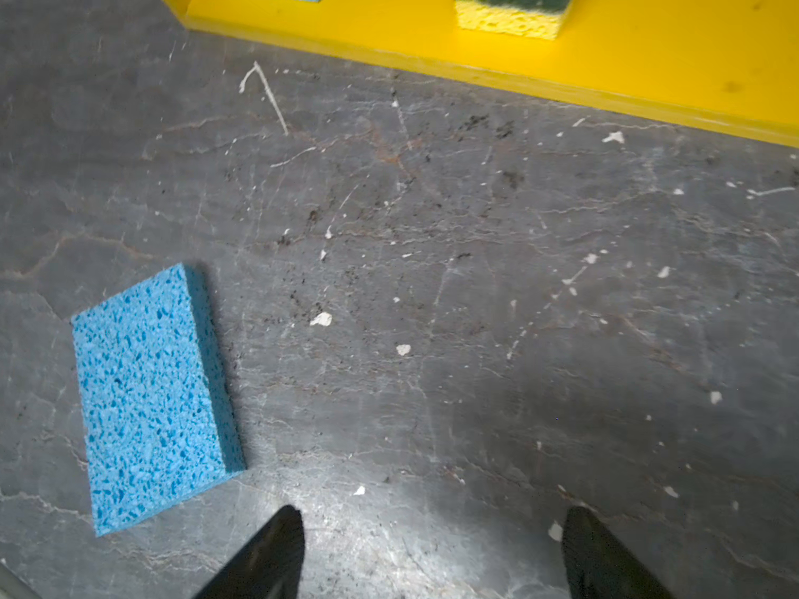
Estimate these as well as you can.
My fingers reach the scourer at (526, 23) once I move 6 cm right, 14 cm up and 20 cm forward.
Measured along the approach axis, the fingertips are short of the blue sponge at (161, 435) by 8 cm.
The off-center distance of the blue sponge from the gripper centerline is 14 cm left.
